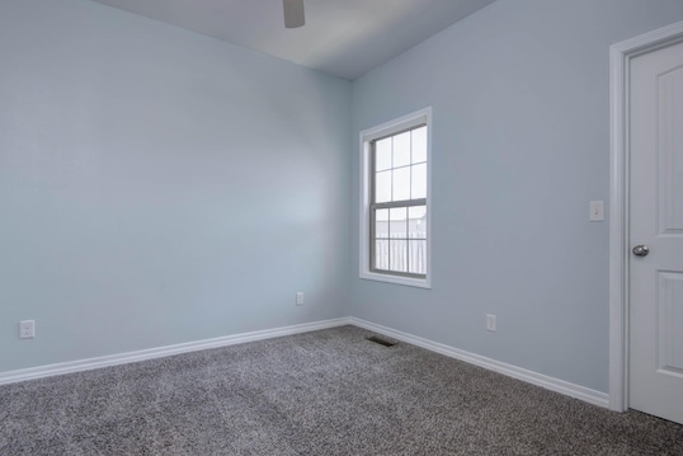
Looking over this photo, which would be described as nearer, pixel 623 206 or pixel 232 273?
pixel 623 206

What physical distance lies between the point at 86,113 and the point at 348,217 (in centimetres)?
247

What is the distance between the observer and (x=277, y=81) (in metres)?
3.63

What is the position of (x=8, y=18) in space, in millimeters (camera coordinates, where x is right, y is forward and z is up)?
(-2214, 2519, 1392)

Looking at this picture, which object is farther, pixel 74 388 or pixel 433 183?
pixel 433 183

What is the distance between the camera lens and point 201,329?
3174mm

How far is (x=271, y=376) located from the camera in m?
2.55

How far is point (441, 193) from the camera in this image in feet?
10.0

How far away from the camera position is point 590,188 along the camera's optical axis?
2137 millimetres

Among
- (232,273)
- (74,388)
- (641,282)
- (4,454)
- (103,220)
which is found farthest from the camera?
(232,273)

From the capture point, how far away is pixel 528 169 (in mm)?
2451

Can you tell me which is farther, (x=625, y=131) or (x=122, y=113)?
(x=122, y=113)

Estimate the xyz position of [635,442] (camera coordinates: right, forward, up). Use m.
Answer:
(1.36, 1.69, -1.00)

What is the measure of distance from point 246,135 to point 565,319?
2.91m

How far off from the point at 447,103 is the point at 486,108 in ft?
1.28

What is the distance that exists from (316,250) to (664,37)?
299 cm

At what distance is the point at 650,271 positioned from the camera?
195 cm

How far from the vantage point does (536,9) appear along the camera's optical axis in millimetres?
2414

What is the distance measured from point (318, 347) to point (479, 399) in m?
1.45

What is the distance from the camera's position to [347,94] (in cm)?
410

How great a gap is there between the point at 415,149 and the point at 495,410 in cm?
230

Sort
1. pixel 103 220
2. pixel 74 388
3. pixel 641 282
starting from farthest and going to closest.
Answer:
pixel 103 220
pixel 74 388
pixel 641 282

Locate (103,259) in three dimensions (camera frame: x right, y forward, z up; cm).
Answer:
(-178, 279, -24)
